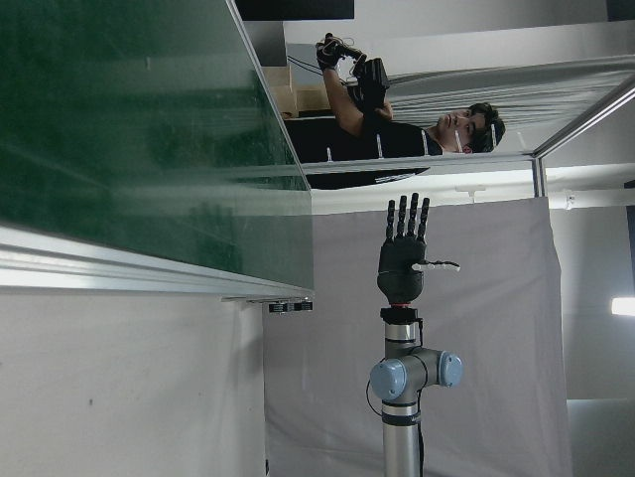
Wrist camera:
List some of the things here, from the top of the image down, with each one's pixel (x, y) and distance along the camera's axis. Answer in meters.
- black plastic part: [399, 288]; 1.110 m
- black plastic part: [398, 315]; 1.090 m
- gray curtain: [506, 416]; 1.394 m

